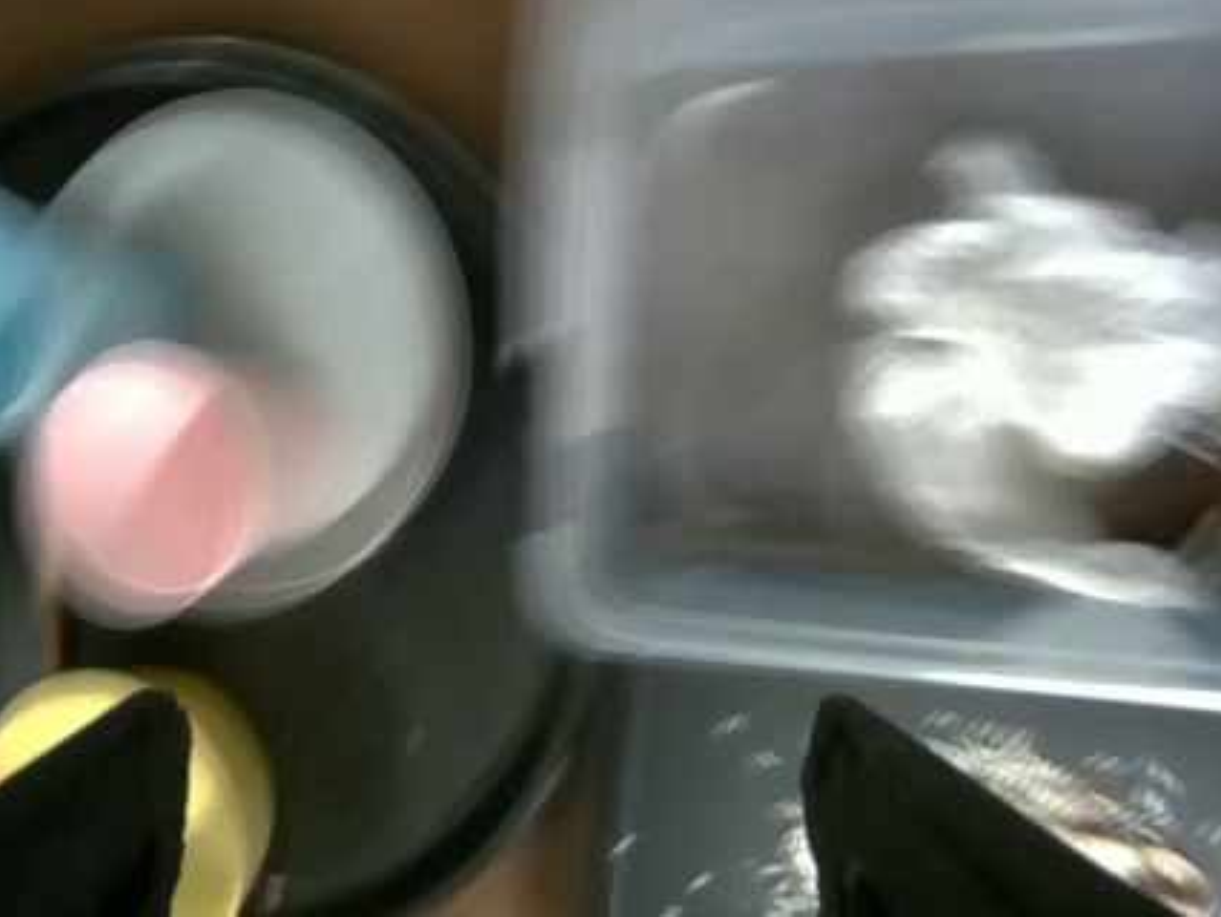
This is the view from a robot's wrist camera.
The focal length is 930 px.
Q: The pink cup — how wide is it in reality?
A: 7.7 centimeters
